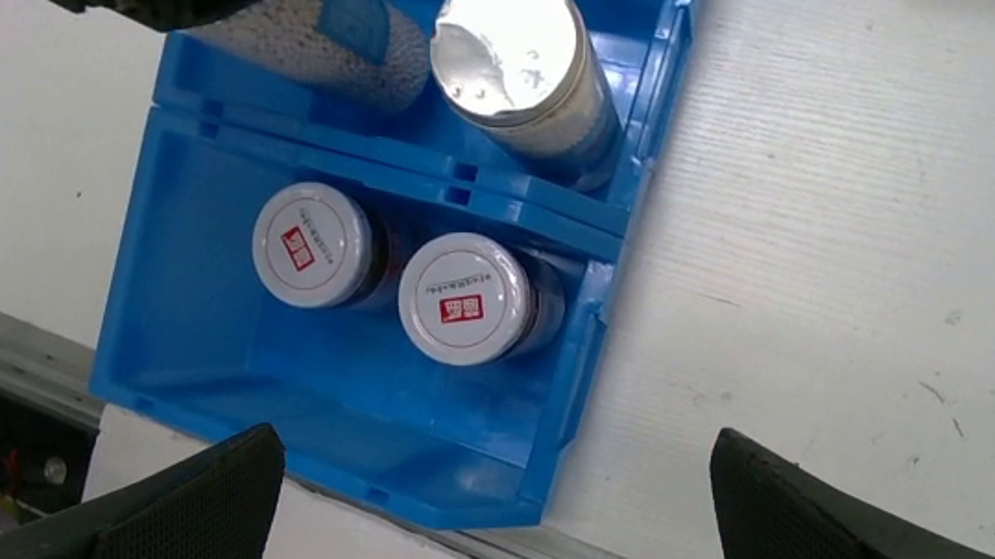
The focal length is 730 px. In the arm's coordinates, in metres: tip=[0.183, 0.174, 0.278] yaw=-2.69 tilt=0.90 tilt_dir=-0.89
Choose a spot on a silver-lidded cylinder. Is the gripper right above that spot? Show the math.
Silver-lidded cylinder: pixel (517, 69)
Where the gripper would land: (647, 384)
Error right in the picture ≈ -0.031 m
Error up in the picture ≈ 0.123 m
Picture right, in the arm's axes = (cos(yaw), sin(yaw)) = (cos(-2.69), sin(-2.69)) = (-0.900, -0.436)
Picture up, in the arm's axes = (-sin(yaw), cos(yaw)) = (0.436, -0.900)
Move = error right × picture right + error up × picture up = -0.031 × (-0.900, -0.436) + 0.123 × (0.436, -0.900) = (0.082, -0.097) m
New position = tip + move = (0.183, 0.174) + (0.082, -0.097) = (0.265, 0.077) m
Distance to move = √(0.082² + (-0.097)²) = 0.127 m
Lined up (within 0.02 m)? 0.127 ≥ 0.02, so no
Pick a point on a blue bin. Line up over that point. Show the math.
Blue bin: pixel (443, 447)
Where the gripper would land: (647, 384)
Error right in the picture ≈ -0.115 m
Error up in the picture ≈ -0.038 m
Picture right, in the arm's axes = (cos(yaw), sin(yaw)) = (cos(-2.69), sin(-2.69)) = (-0.900, -0.436)
Picture up, in the arm's axes = (-sin(yaw), cos(yaw)) = (0.436, -0.900)
Move = error right × picture right + error up × picture up = -0.115 × (-0.900, -0.436) + (-0.038) × (0.436, -0.900) = (0.087, 0.084) m
New position = tip + move = (0.183, 0.174) + (0.087, 0.084) = (0.270, 0.258) m
Distance to move = √(0.087² + 0.084²) = 0.121 m
Lined up before moving (within 0.02 m)? 0.121 ≥ 0.02, so no
